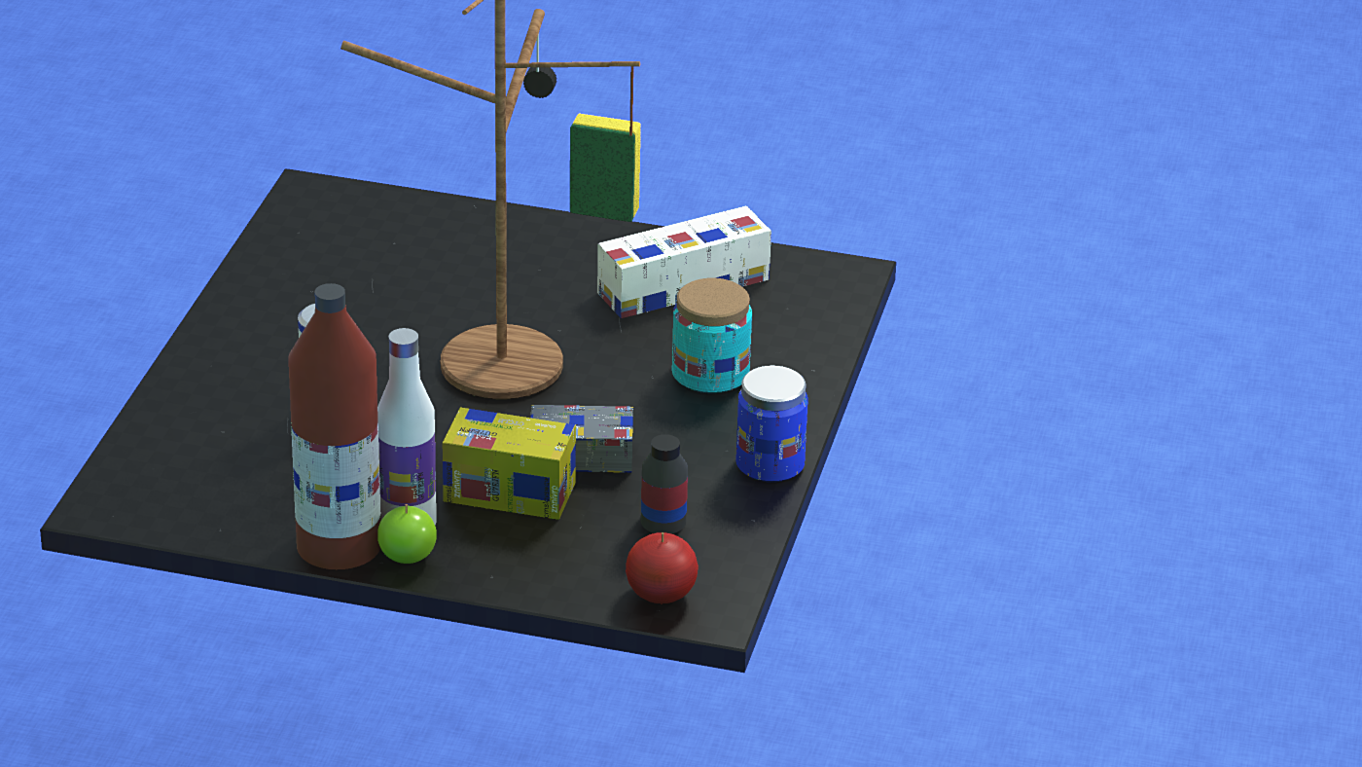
Looking at this picture, how long is the jar at pixel <771, 423> in m? Tell me briefly. I'd say 0.12 metres.
Looking at this photo, what's the depth of the jar at pixel <771, 423> in m? Tell me briefly. The camera is 3.85 metres from the jar at pixel <771, 423>.
Estimate how far from the lens the bottle at pixel <335, 437> is. Report lengths in m. Tell me briefly. Roughly 3.66 metres from the viewpoint.
Is the bottle at pixel <335, 437>'s width under 0.04 metres? No
Distance, the jar at pixel <771, 423> to the box at pixel <595, 434> in m? Tell me briefly. That's roughly 0.19 metres.
what depth is the box at pixel <595, 434> at
Report lengths in m. Tell me briefly. Somewhere near 3.89 metres.
Across, is the jar at pixel <771, 423> bigger than 0.03 metres? Yes
